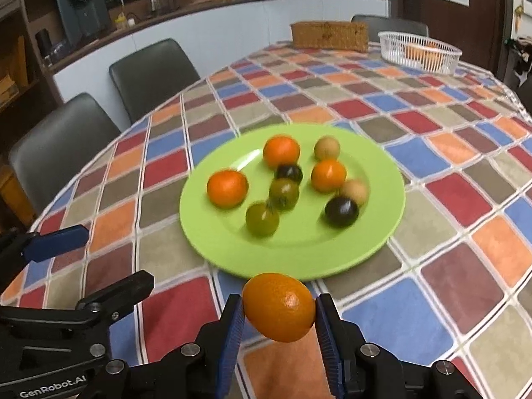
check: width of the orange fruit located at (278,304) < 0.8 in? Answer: no
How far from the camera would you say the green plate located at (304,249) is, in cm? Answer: about 20.5 cm
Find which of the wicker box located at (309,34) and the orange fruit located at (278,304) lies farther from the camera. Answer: the wicker box
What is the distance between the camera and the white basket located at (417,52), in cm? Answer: about 50.1 cm
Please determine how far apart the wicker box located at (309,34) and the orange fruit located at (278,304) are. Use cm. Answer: about 89.6 cm
